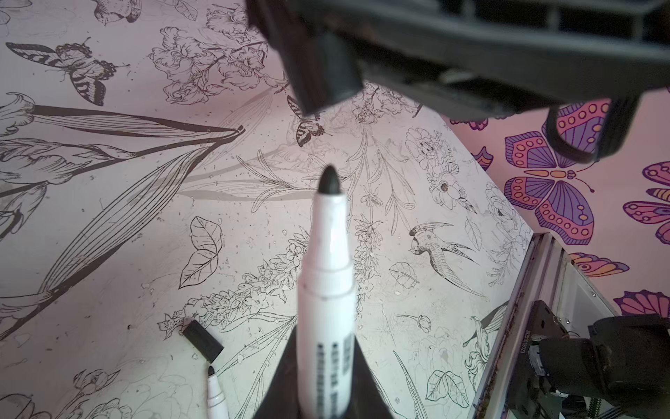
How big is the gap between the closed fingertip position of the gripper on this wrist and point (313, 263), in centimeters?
5.8

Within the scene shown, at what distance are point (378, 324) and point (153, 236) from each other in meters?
0.252

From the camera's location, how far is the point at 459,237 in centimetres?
40.5

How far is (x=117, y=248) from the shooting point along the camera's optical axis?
205 millimetres

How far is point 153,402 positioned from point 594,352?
469mm

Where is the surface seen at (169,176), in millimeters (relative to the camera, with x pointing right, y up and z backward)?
(-159, 27, -247)

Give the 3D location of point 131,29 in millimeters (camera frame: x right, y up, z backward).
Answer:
(-244, 210, -302)

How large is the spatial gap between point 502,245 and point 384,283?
0.302 meters

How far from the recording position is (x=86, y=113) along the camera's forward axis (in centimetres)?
23.8

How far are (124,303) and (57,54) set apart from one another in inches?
10.33

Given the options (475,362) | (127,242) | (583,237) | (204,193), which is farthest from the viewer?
(583,237)

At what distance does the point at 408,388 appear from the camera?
260 millimetres

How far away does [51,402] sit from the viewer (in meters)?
0.156

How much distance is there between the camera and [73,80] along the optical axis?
0.246 meters

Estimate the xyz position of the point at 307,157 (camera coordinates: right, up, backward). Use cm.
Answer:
(-2.1, 6.2, -33.6)

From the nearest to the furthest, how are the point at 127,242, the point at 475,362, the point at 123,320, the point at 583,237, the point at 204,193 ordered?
the point at 123,320 < the point at 127,242 < the point at 204,193 < the point at 475,362 < the point at 583,237

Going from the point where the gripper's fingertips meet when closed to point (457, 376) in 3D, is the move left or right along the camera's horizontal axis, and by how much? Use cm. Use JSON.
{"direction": "right", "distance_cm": 17.1}

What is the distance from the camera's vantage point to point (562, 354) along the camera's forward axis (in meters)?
0.314

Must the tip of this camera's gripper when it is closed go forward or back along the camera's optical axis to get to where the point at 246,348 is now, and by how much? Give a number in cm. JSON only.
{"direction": "forward", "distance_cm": 12.0}

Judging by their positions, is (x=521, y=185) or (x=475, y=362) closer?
(x=475, y=362)

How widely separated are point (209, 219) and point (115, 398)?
143 mm

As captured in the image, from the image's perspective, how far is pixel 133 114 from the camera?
258 millimetres

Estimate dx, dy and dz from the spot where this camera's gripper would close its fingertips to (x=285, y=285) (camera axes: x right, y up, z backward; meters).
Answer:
(-0.038, -0.030, -0.157)

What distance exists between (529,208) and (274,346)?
0.636m

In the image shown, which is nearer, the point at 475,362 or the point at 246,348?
the point at 246,348

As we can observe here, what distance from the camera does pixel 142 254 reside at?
0.210 metres
